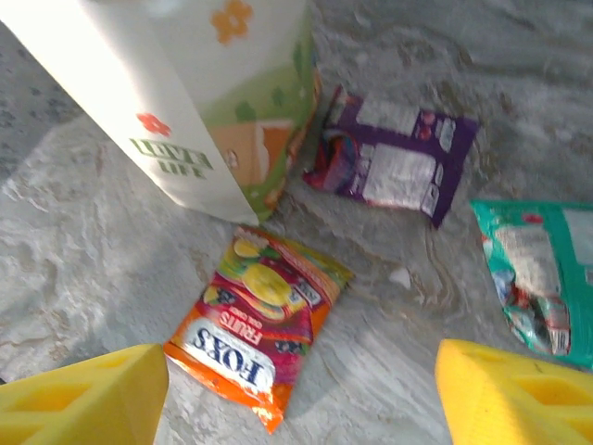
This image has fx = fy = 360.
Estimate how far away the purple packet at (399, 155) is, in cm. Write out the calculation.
Actual size ≈ 15.3 cm
Opposite edges: (322, 130), (460, 175)
Size in the image = √((460 - 322)² + (175 - 130)²) = 145 px
Distance = focal length · actual size / size in the image = 360 · 15.3 / 145 = 38.0 cm
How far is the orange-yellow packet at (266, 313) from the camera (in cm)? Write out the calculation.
Actual size ≈ 16.0 cm
Opposite edges: (217, 392), (307, 248)
Size in the image = √((307 - 217)² + (392 - 248)²) = 170 px
Distance = focal length · actual size / size in the image = 360 · 16.0 / 170 = 33.9 cm
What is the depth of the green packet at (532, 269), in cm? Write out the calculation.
Actual size ≈ 12.8 cm
Opposite edges: (532, 201), (532, 349)
Size in the image = 349 - 201 = 148 px
Distance = focal length · actual size / size in the image = 360 · 12.8 / 148 = 31.1 cm
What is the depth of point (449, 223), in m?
0.37
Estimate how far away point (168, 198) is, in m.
0.44
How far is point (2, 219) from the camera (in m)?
0.47
